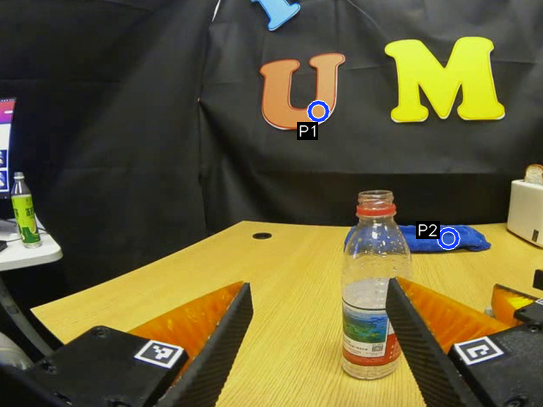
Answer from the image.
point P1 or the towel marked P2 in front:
the towel marked P2
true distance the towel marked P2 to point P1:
53 cm
